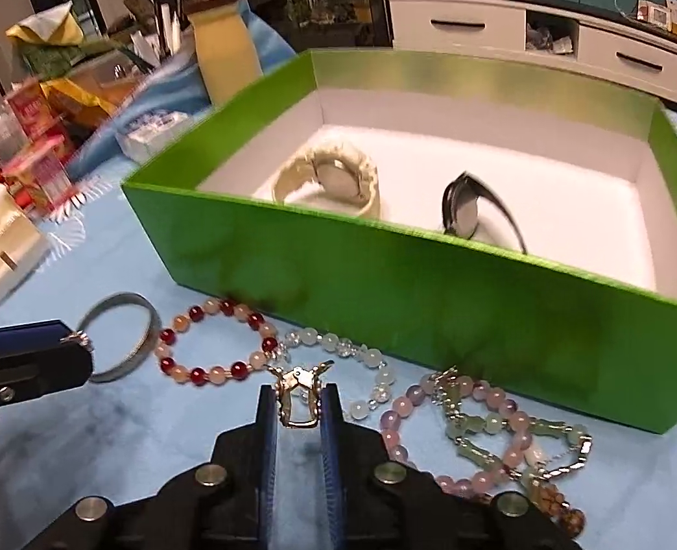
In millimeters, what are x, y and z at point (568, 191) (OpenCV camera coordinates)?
(161, -60, 241)

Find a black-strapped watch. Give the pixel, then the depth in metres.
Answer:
[467,211], 0.211 metres

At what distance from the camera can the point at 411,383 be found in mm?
164

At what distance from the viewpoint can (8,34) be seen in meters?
0.35

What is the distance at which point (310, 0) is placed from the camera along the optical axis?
5.374ft

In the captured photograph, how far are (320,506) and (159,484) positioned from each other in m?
0.07

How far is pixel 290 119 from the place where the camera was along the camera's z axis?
29.5cm

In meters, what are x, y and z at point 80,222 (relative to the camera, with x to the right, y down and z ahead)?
(-0.224, -0.049, 0.296)

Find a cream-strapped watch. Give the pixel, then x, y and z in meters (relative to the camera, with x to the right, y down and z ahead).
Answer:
[327, 182], at (-0.006, -0.058, 0.246)

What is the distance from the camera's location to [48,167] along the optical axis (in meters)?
0.31

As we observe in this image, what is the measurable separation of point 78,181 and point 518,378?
0.44 metres

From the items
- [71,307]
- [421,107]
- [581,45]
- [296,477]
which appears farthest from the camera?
[581,45]

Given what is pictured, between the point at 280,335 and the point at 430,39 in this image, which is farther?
the point at 430,39

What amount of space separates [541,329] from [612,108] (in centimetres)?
20.7

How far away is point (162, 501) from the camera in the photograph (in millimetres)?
64

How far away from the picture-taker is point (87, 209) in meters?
0.31

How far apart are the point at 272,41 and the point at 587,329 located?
52.5cm

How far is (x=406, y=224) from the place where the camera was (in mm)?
233

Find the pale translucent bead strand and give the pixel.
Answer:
(360,357)

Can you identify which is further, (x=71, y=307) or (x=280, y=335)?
(x=71, y=307)
